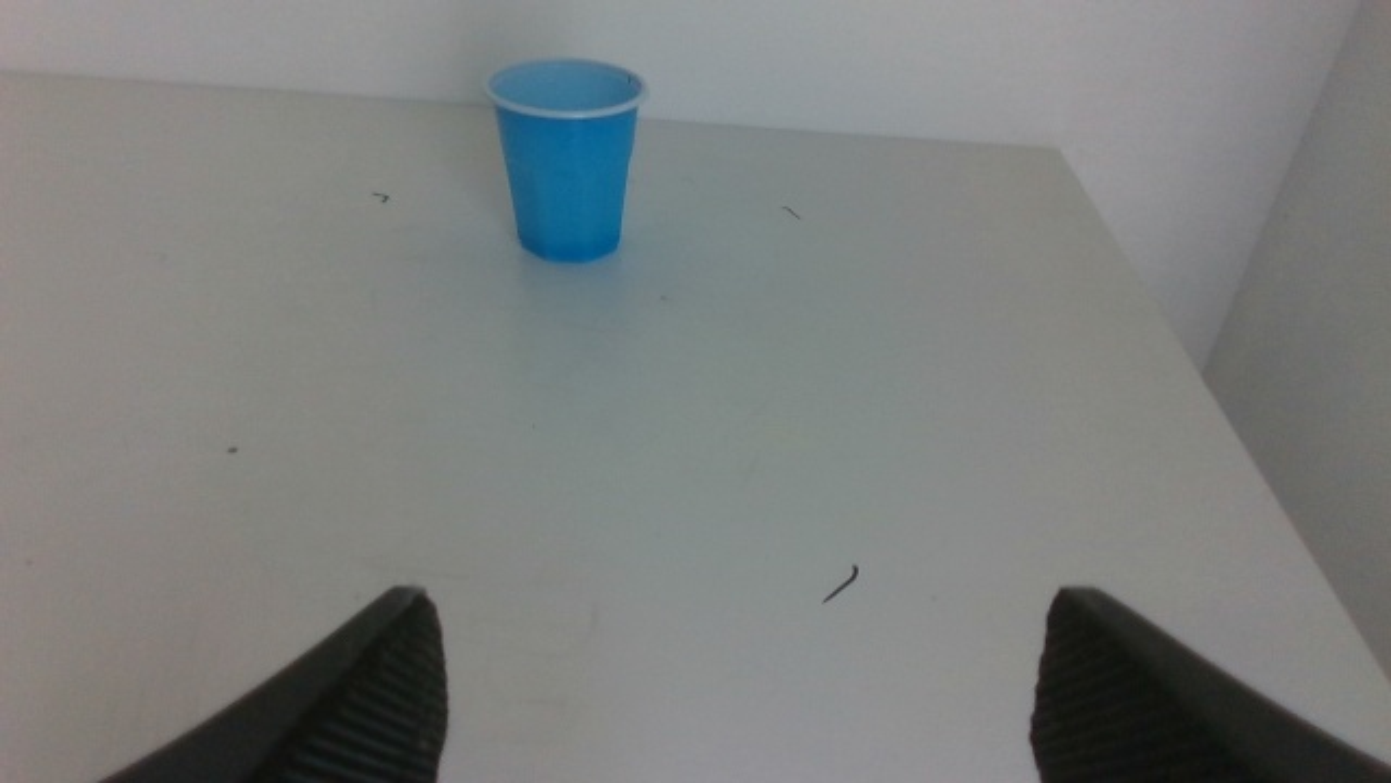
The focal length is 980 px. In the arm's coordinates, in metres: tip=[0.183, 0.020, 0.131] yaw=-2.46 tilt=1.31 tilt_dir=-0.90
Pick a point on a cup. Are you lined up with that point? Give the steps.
Cup: pixel (557, 170)
Where the gripper would land if it went straight down: below the image
Error right in the image ≈ -0.067 m
Error up in the image ≈ 0.343 m
Image right, in the arm's axes = (cos(yaw), sin(yaw)) = (cos(-2.46), sin(-2.46)) = (-0.777, -0.630)
Image up, in the arm's axes = (-sin(yaw), cos(yaw)) = (0.630, -0.777)
Move = error right × image right + error up × image up = -0.067 × (-0.777, -0.630) + 0.343 × (0.630, -0.777) = (0.268, -0.224) m
Goal = tip + move = (0.183, 0.020) + (0.268, -0.224) = (0.451, -0.204) m
Distance to move = √(0.268² + (-0.224)²) = 0.349 m
Lined up (within 0.02 m)? 0.349 ≥ 0.02, so no
